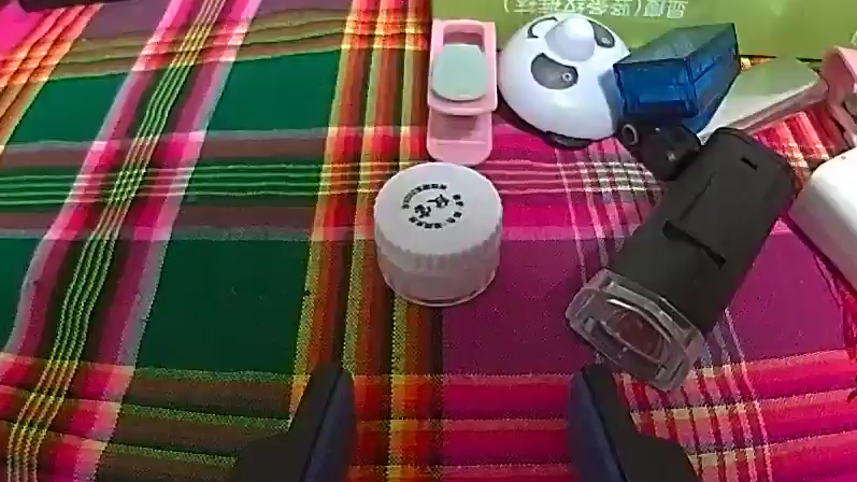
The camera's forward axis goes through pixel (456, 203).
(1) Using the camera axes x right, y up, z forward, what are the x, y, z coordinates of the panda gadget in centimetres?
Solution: 2.7, 3.6, 17.2
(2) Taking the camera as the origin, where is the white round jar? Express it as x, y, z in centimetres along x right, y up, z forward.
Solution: -0.4, -0.4, 13.2
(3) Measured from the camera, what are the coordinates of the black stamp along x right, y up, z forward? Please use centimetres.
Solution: 4.5, -0.8, 12.6
